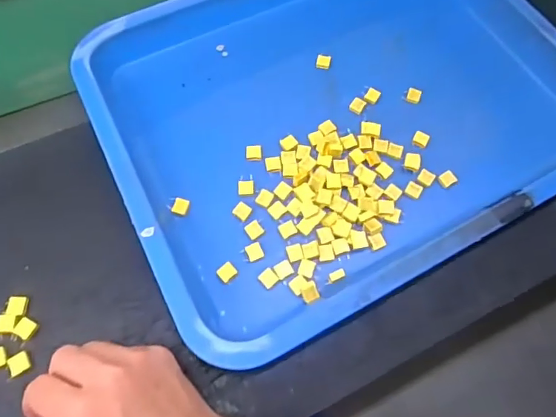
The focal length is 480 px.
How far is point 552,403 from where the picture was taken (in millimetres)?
1216

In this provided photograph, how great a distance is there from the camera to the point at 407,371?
1325 millimetres

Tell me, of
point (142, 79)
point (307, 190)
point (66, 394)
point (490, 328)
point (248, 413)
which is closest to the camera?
point (66, 394)

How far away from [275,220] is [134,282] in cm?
12.4

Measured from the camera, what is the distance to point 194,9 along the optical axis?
18.28 inches

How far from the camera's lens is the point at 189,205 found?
1.363 feet

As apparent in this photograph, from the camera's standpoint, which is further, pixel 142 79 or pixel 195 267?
pixel 142 79

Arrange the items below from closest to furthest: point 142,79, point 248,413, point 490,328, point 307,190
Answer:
point 248,413 < point 307,190 < point 142,79 < point 490,328

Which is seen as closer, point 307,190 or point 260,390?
point 260,390

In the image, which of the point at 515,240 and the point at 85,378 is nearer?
the point at 85,378

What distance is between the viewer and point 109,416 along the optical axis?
0.986 ft

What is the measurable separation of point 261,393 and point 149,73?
0.301 meters

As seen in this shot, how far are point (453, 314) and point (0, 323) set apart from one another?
13.77 inches

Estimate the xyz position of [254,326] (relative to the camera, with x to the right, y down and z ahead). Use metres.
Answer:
(-0.018, 0.090, 0.387)

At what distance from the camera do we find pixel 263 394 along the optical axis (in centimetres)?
37.0

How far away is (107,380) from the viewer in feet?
1.019

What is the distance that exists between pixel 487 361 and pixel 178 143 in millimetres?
1141

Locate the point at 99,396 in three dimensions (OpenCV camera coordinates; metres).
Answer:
(-0.106, 0.110, 0.304)

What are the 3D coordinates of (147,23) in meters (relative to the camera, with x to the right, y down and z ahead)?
(-0.127, -0.180, 0.454)

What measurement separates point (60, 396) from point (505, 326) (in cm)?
116.0

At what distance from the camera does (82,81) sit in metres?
0.427

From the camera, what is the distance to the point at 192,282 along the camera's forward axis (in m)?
0.394

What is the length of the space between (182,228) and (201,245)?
22 mm
